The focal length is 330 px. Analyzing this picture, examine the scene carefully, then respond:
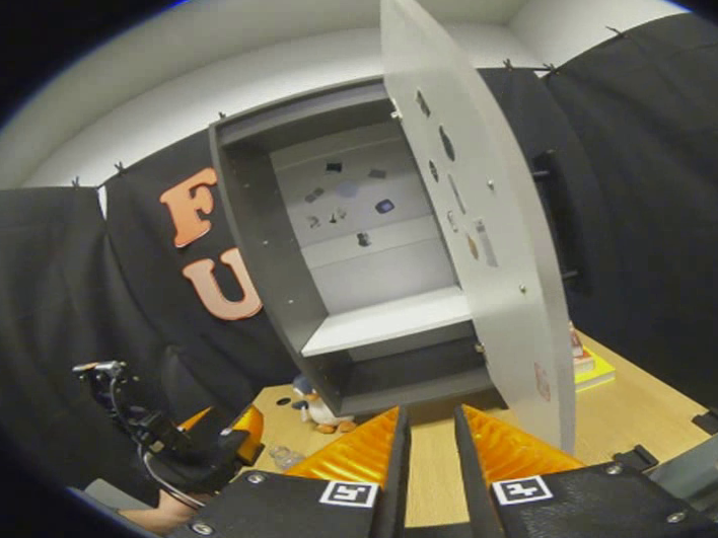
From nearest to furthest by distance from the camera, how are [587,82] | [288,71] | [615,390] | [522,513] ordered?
[522,513] → [615,390] → [587,82] → [288,71]

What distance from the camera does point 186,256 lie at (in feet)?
3.83

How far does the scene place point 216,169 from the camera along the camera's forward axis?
590mm

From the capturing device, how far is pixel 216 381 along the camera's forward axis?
49.60 inches

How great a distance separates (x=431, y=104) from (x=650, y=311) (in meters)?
1.30

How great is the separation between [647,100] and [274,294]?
4.470ft

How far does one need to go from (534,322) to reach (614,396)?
0.64 meters

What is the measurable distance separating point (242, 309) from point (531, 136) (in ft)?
4.40

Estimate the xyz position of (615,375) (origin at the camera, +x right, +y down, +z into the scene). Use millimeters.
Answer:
(657, 316, 602)

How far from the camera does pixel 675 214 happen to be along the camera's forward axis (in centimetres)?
69.4

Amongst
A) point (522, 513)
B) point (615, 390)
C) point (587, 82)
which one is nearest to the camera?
point (522, 513)

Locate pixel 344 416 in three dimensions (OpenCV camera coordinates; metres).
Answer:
(-0.053, 0.426, 0.750)

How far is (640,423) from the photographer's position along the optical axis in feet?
1.35

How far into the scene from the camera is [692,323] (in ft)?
2.27

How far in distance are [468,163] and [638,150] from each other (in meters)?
1.10

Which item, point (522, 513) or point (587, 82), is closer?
point (522, 513)

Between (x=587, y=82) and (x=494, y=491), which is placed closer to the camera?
(x=494, y=491)

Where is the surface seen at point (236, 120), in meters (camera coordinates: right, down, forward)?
(-0.283, -0.366, 0.605)

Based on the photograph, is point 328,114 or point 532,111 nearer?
point 328,114

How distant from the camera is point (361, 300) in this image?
38.07 inches

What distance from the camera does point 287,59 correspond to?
1.22 meters

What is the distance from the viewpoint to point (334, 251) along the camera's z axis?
3.087 feet

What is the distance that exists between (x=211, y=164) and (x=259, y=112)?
625 mm
